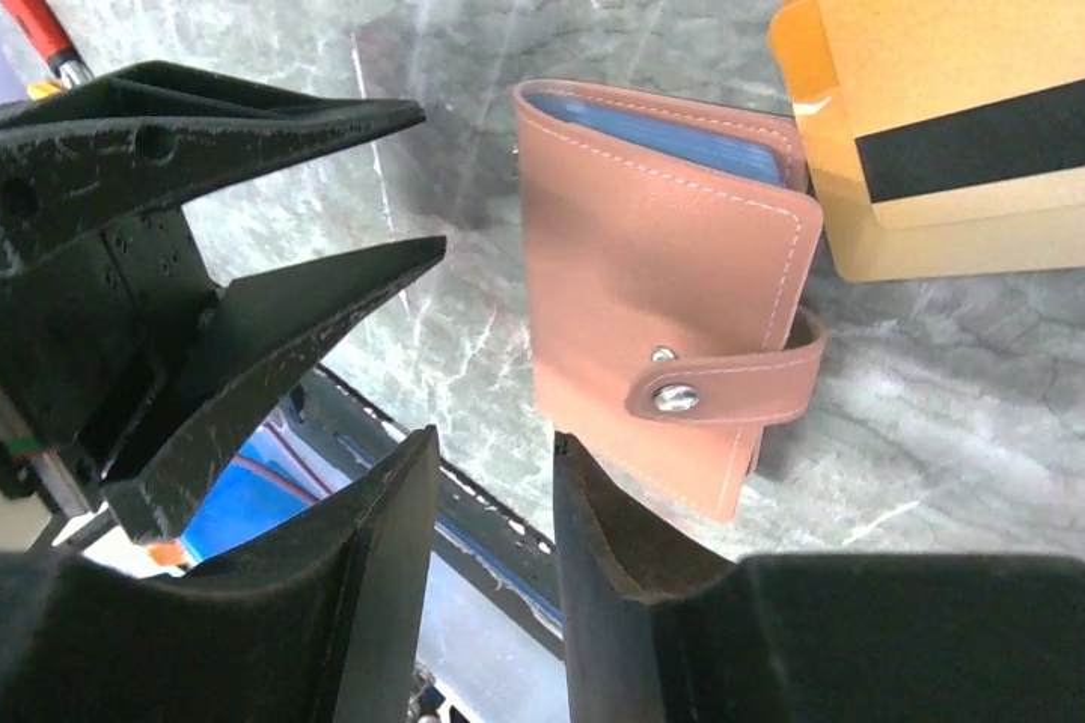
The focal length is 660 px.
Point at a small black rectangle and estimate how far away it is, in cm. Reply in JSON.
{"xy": [1072, 127], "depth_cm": 9.5}
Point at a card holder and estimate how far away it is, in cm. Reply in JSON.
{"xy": [668, 240], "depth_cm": 14.1}
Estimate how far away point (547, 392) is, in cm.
21.1
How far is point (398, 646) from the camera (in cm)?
9.9
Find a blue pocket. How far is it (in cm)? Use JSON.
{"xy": [716, 151], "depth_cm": 13.2}
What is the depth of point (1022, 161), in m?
0.101
